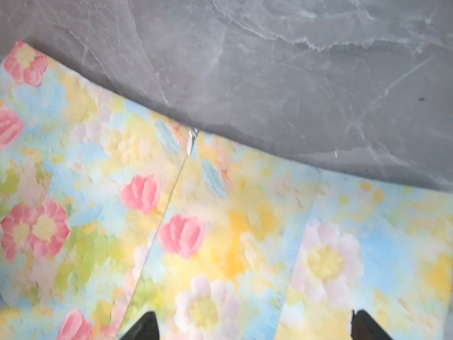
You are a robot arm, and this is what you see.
Relative to the gripper, is the floral cloth @ column 81, row 215 on the left? (Y/N)
Y.
how far ahead of the gripper tips is the floral cloth @ column 81, row 215 along its axis
11.5 centimetres.
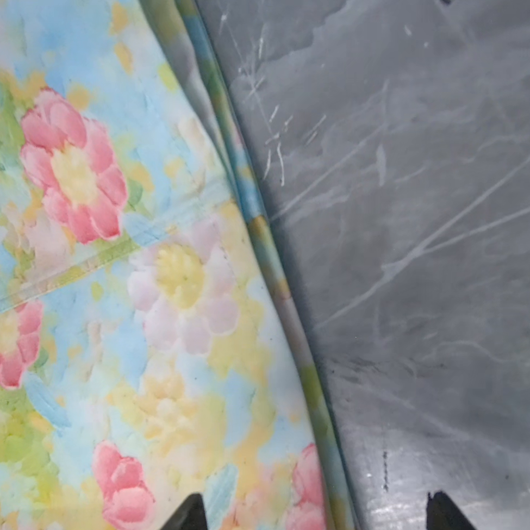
Relative to the gripper, is the floral cloth @ column 55, row 373 on the left? (Y/N)
Y.
how far ahead of the gripper tips is the floral cloth @ column 55, row 373 along its axis
7.0 centimetres.
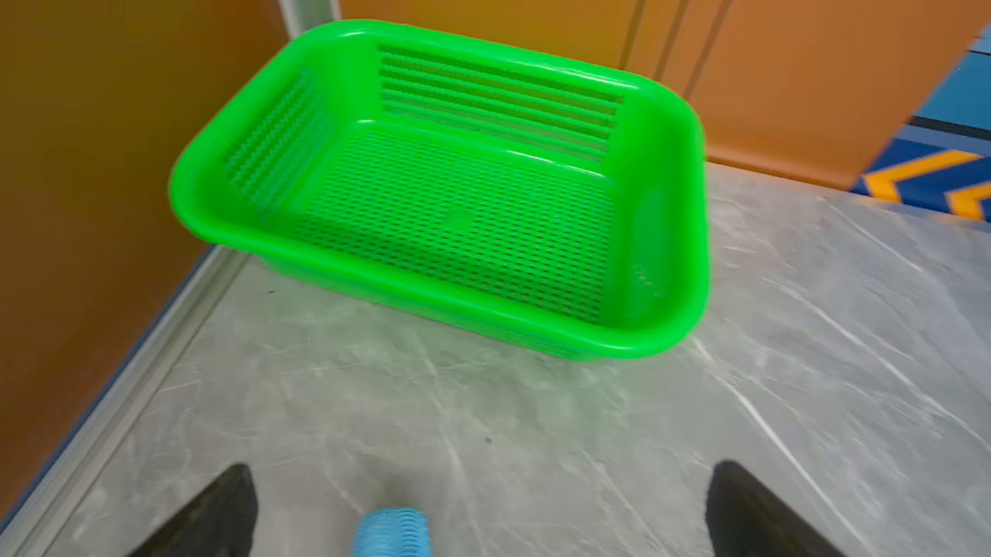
Relative to the gripper, is the green perforated basket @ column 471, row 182 on the left? (Y/N)
Y.
how far ahead of the gripper tips is the green perforated basket along its axis
36.9 centimetres.
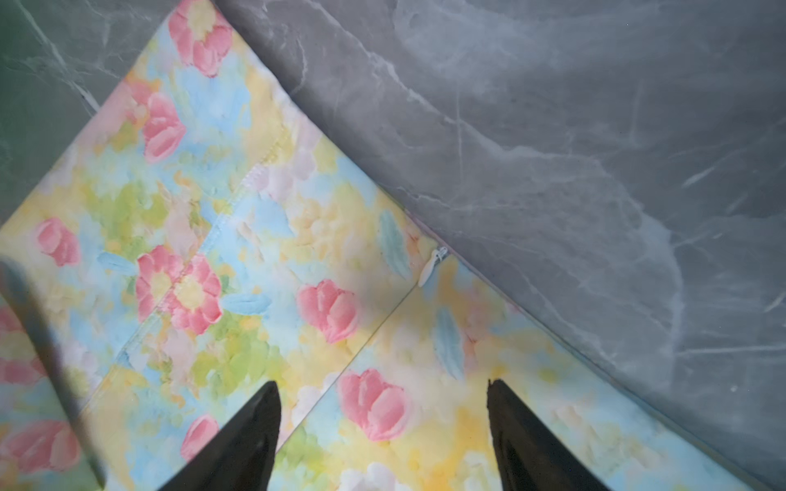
Relative to the gripper, is the floral cloth @ column 217, row 263 on the left? (Y/N)
Y.
how far ahead of the gripper tips is the floral cloth @ column 217, row 263 along its axis
7.5 centimetres.
